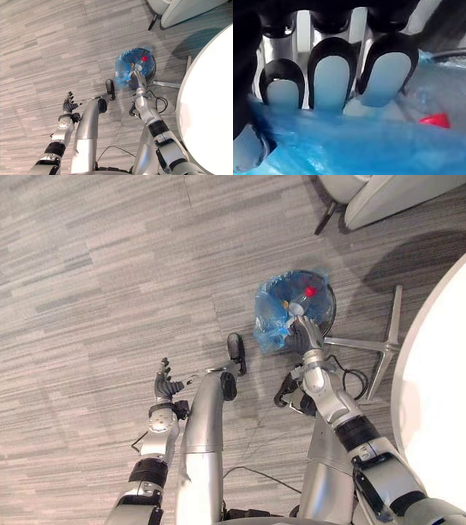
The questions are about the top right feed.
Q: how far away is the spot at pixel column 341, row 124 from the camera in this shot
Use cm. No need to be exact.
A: 11 centimetres
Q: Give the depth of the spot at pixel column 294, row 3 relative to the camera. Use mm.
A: 80 millimetres
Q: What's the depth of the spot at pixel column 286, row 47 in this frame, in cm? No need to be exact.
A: 12 centimetres
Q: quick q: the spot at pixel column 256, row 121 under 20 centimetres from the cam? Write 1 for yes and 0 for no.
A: 1
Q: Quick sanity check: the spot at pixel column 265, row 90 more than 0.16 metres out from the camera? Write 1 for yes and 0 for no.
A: 0
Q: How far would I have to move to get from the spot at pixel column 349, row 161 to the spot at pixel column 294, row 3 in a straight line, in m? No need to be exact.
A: 0.07 metres
